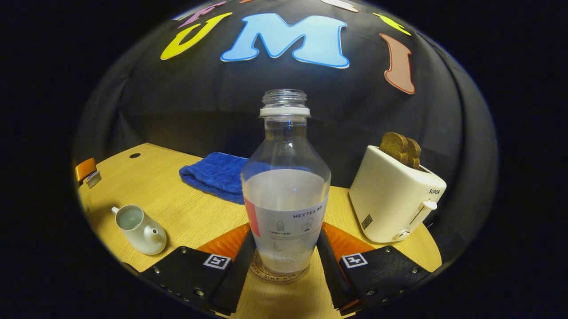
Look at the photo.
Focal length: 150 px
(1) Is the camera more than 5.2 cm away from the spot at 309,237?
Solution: Yes
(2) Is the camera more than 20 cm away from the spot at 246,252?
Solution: No
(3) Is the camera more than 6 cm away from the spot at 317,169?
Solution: Yes
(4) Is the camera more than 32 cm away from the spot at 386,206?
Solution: No
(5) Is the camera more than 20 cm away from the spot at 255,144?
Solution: Yes
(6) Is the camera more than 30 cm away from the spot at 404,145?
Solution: No
